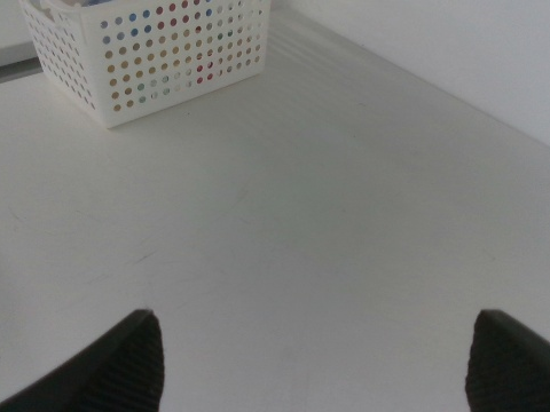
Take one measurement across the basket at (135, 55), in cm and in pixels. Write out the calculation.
Actual size ≈ 27.2 cm
Edge pixels: (41, 63), (264, 63)
Size in the image = 264 − 41 = 223 px
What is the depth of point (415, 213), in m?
0.521
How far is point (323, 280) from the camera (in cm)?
45.2
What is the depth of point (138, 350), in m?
0.101
